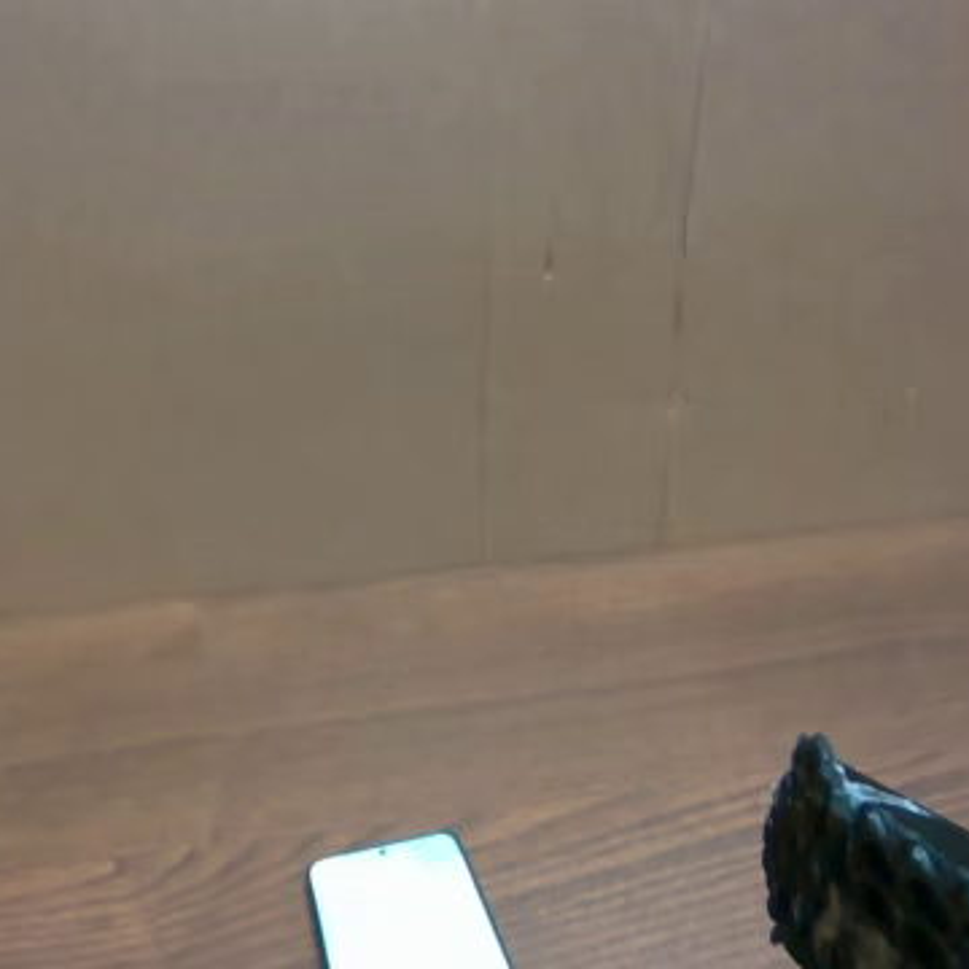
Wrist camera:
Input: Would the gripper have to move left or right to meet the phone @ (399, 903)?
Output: right
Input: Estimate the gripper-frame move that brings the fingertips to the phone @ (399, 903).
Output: 1.5 cm to the right; 27.2 cm down; 20.2 cm forward
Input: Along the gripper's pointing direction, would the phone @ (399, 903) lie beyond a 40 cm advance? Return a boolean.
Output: false
